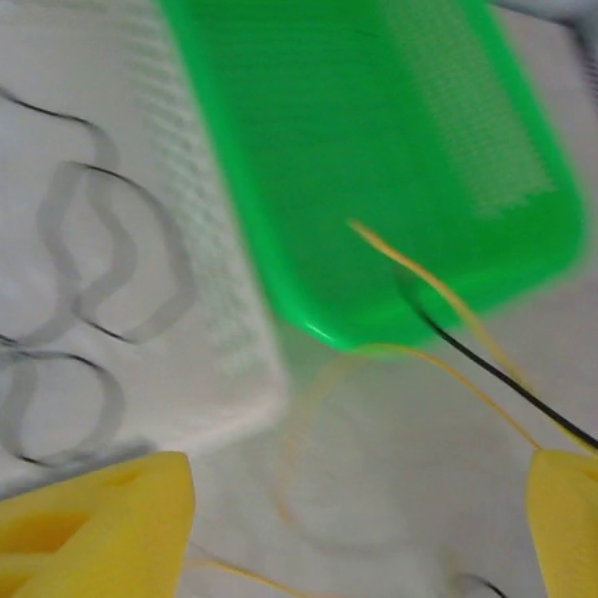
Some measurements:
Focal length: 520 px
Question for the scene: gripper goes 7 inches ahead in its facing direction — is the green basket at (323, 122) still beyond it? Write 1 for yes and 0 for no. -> 1
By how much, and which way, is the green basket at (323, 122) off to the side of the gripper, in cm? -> Roughly 2.5 centimeters left.
